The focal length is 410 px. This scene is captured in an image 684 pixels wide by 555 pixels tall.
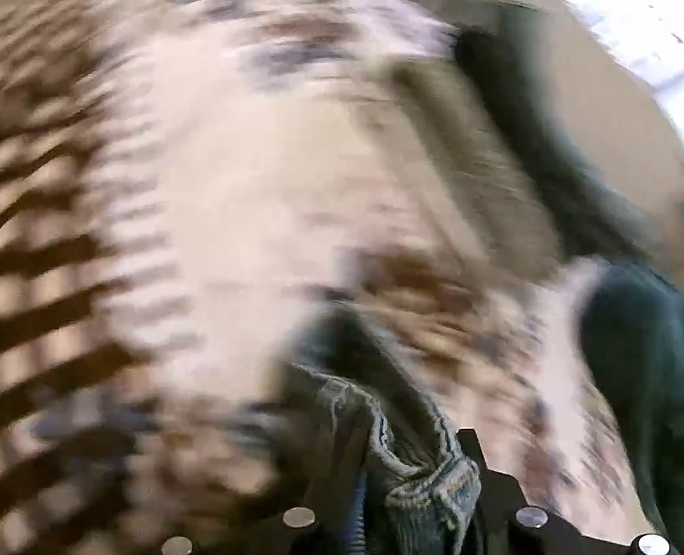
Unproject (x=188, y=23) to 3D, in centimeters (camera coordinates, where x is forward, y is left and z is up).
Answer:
(34.9, 17.9, 27.9)

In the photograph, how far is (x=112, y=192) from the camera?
0.714ft

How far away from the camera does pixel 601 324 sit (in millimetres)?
613

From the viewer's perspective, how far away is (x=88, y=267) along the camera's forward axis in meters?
0.189

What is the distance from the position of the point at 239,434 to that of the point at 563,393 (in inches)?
20.30

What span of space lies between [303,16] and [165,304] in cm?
53.5

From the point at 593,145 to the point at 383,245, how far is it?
62.05 inches

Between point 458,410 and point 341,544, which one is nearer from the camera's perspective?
point 341,544

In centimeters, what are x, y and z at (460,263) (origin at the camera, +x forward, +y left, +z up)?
(44.4, -13.5, 1.8)

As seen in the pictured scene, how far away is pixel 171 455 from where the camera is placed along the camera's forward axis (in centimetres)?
17.3

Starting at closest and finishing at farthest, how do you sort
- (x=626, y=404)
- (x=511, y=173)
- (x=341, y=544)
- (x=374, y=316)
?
1. (x=341, y=544)
2. (x=374, y=316)
3. (x=511, y=173)
4. (x=626, y=404)

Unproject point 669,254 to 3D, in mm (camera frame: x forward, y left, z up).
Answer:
(1246, -1344, 144)

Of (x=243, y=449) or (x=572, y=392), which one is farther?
(x=572, y=392)

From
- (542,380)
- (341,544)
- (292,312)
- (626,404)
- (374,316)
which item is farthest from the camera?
(626,404)

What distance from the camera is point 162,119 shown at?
26.9cm

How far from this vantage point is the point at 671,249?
123.6 centimetres

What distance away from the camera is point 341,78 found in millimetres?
500

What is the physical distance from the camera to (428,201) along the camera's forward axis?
44.8cm

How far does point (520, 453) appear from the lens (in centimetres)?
37.3

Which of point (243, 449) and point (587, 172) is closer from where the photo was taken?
point (243, 449)

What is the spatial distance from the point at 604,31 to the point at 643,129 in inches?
22.40

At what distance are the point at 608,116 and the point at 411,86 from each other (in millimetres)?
1475

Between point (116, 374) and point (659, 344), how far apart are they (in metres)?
0.810
